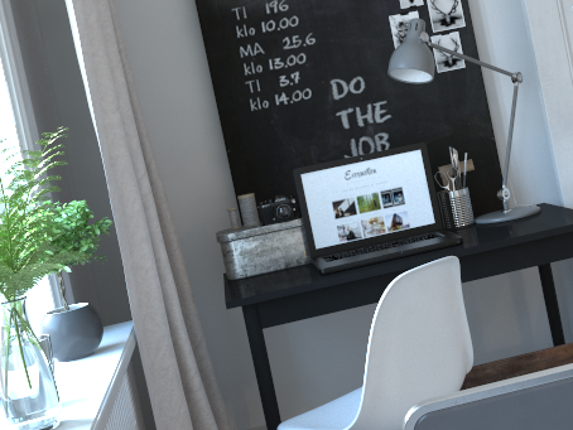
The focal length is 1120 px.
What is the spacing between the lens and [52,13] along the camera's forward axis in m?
3.91

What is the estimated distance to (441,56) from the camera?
395cm

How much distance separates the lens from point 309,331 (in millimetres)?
4052

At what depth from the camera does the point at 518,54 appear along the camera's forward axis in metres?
4.03

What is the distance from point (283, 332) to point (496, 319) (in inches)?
30.8

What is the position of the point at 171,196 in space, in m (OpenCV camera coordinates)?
(-0.40, -0.07, 3.98)

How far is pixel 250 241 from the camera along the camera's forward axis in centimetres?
364

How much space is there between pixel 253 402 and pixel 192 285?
0.47 metres

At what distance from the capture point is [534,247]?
11.0 ft

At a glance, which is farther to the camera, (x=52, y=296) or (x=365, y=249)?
(x=365, y=249)

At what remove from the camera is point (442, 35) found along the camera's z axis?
3945 millimetres

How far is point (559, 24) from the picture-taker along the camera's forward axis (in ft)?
12.7

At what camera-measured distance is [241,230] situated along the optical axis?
144 inches

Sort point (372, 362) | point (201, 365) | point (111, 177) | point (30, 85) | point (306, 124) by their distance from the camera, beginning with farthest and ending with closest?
point (306, 124) → point (201, 365) → point (30, 85) → point (111, 177) → point (372, 362)

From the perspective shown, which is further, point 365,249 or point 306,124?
point 306,124

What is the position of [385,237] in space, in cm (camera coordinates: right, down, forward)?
(32, 7, 365)

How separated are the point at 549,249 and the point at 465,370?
1.99 ft

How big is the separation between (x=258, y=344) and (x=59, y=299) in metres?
0.58

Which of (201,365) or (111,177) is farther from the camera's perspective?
(201,365)

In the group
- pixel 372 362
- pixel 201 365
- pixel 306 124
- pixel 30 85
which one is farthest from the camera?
pixel 306 124

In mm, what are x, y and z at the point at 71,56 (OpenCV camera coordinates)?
(-738, -550, 3929)

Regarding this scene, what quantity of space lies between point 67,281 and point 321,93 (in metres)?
1.17

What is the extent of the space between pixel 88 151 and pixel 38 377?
73.8 inches
